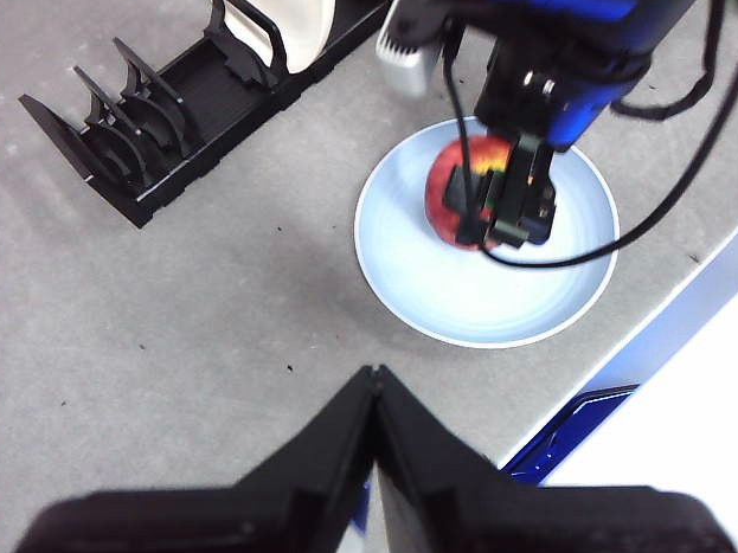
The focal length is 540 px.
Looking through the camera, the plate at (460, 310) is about 41 cm away.
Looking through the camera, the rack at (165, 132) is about 49 cm away.
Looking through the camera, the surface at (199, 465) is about 40 cm away.
